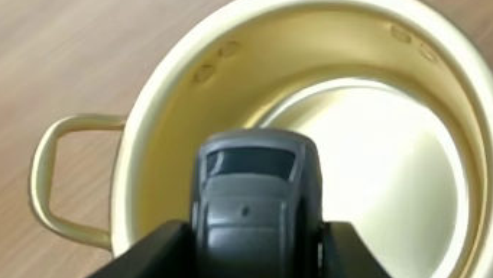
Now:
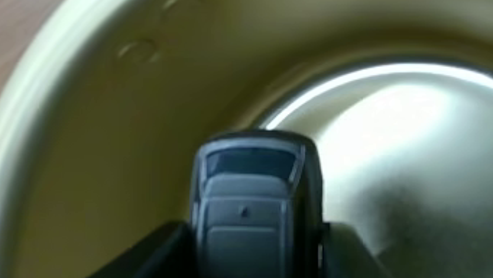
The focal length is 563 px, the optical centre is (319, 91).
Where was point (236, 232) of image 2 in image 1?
moved
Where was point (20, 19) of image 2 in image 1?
[106, 87]
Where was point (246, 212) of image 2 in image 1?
moved
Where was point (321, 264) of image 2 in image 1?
on the gripper
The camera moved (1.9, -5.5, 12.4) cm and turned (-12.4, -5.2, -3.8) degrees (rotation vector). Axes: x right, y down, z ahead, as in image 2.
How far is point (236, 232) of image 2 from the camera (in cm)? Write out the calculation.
In image 1: it moved, so can't triangulate
Depth ~ 10.3 cm
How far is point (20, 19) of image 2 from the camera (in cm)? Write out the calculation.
In image 1: (106, 87)
Lens distortion: small
Corrected for the turn = (106, 87) rotated by (12.4, 5.2, 3.8) degrees = (163, -48)
Disparity in x = 163 - 20 = 143 px
Pixels from centre = 163 - 319 = -156 px
Depth = (focal length * move right - pixels from centre * move ahead) / disparity = (563 * 1.9 - (-156) * 12.4) / 143 = (1069.7 - (-1934.4)) / 143 = 3004.1 / 143 = 21.0 cm
